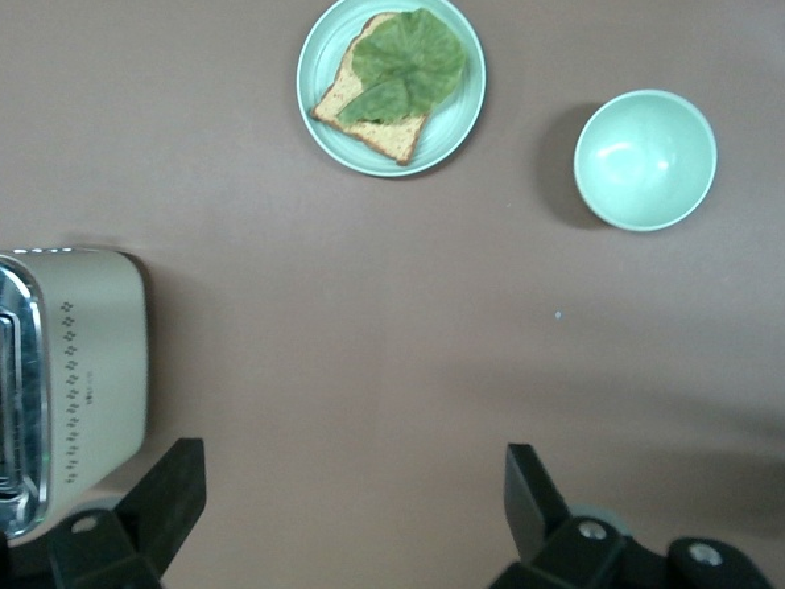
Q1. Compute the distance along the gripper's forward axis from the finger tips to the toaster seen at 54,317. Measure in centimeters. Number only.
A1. 27.4

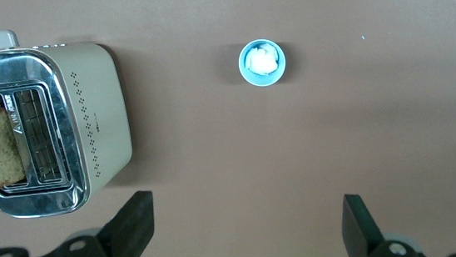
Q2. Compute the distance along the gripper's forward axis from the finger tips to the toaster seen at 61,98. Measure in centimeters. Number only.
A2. 28.9

